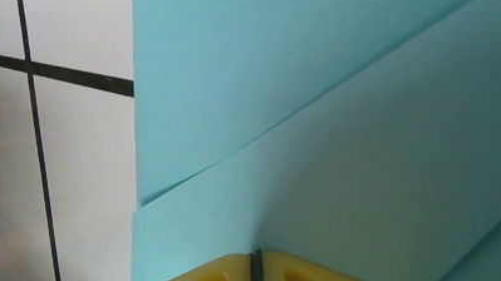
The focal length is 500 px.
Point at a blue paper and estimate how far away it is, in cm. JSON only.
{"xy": [381, 182], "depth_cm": 7.4}
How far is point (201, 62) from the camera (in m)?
0.095
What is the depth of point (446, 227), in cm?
6.8
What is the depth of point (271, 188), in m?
0.089
